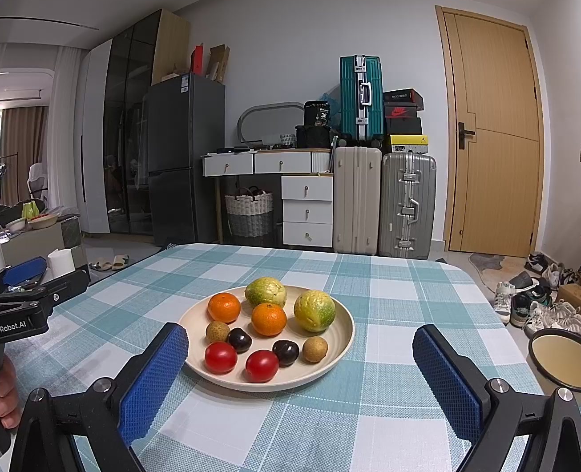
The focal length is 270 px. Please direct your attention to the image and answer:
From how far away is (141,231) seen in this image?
2734mm

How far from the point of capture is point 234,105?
257.8 cm

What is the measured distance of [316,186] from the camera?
1998mm

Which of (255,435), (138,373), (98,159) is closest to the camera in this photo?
(138,373)

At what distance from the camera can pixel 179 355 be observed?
0.319ft

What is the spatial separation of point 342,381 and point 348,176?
71.35 inches

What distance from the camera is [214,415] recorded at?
0.194 metres

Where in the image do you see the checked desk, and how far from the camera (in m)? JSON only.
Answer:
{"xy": [376, 300], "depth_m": 0.401}

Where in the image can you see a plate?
(343,335)

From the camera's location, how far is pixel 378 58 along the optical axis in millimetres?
1734

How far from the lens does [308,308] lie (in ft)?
0.987

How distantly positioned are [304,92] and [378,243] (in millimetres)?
1594

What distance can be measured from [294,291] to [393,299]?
16.1cm

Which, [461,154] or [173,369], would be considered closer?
[173,369]

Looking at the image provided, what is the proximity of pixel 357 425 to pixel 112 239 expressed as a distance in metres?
3.351

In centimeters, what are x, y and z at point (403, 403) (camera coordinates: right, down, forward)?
(10.3, 15.3, 20.0)

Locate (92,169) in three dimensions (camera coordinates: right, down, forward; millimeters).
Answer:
(-2444, -854, 2657)

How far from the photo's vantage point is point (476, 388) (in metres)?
0.057

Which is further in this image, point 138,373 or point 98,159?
point 98,159
